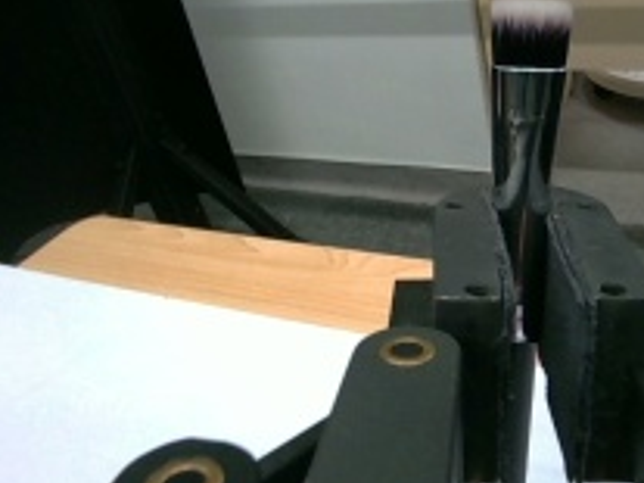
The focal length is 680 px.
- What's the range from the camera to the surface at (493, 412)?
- 8.0 centimetres
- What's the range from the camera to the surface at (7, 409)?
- 45.2 centimetres
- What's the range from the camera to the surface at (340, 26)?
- 149.6 centimetres
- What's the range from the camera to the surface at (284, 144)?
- 179.7 centimetres
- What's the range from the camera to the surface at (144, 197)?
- 169.0 centimetres
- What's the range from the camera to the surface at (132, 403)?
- 42.5 centimetres
